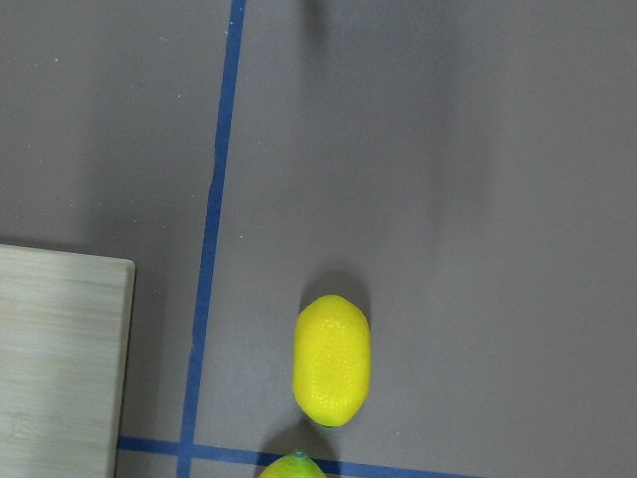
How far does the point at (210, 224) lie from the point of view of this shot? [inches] 13.0
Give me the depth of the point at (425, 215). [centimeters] 33.0
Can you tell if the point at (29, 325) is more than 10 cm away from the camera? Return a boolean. true
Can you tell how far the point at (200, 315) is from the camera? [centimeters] 33.1
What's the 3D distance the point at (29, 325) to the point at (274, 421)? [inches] 7.2
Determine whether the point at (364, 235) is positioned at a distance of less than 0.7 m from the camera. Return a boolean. true
